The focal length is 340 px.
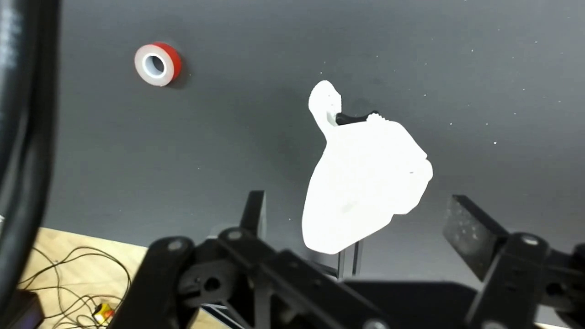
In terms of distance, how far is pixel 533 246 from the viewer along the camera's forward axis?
11.2 centimetres

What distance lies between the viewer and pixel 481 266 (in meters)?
0.13

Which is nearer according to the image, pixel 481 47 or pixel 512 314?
pixel 512 314

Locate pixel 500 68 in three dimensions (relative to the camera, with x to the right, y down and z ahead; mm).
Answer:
(257, -122, 419)

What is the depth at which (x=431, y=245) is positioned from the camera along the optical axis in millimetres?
569

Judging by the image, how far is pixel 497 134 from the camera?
0.46 meters

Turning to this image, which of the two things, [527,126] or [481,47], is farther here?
[527,126]

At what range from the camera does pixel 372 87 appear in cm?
44.6

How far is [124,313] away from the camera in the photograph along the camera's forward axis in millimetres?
80

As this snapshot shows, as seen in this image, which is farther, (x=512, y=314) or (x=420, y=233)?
(x=420, y=233)

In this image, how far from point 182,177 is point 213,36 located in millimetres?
232

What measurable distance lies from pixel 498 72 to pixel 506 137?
0.10 m

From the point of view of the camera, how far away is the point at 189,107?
1.596 ft

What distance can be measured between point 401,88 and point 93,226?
0.59 m

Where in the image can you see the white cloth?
[364, 175]

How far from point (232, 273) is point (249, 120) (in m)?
0.39

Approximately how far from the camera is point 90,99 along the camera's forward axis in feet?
1.63

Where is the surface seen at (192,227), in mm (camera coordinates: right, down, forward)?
(-183, 111, 603)
